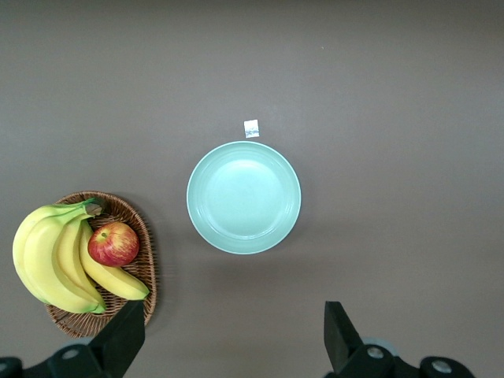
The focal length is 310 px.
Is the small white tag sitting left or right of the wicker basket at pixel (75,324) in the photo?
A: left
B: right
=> B
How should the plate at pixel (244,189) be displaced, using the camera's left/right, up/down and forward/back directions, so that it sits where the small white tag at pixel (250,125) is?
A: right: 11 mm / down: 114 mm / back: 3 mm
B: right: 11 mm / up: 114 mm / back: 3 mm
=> B
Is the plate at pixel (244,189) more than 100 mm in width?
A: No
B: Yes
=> B
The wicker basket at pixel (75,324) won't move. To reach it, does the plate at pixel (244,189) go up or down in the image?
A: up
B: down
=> B
